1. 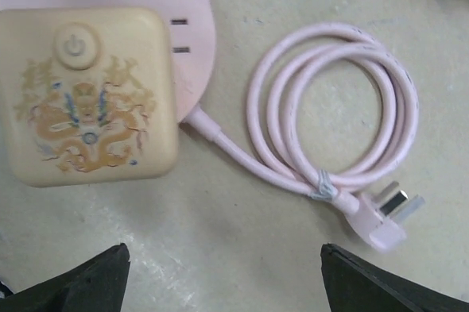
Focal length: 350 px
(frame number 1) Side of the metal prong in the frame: right.
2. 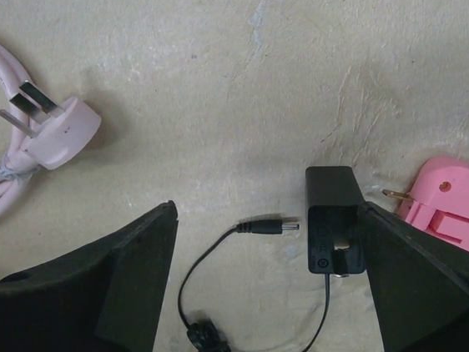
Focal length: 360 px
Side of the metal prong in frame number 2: left.
